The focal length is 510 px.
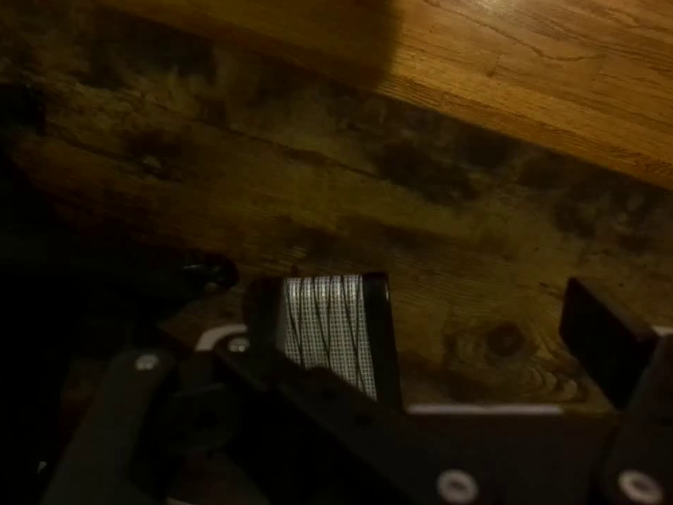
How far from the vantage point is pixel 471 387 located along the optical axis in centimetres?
37.9

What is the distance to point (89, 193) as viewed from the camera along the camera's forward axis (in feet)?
1.14

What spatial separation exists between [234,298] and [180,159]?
0.10 metres

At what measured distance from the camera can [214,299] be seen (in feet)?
1.20

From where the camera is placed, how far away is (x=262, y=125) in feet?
1.08

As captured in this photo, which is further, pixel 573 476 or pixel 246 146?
pixel 246 146

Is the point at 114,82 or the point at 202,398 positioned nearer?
the point at 202,398

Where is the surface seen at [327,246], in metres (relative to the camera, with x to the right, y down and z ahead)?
(-0.006, -0.004, 0.351)

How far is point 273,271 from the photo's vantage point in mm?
359

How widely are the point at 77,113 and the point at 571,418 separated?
0.34 meters

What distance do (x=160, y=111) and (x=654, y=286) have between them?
13.67 inches

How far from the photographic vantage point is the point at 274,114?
327 millimetres

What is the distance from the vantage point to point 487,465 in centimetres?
7.5

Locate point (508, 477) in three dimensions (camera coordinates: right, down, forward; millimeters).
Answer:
(27, 35, 81)

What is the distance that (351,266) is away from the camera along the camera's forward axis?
0.35 metres

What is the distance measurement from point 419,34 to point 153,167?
0.19 m

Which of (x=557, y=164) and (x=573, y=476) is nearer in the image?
(x=573, y=476)
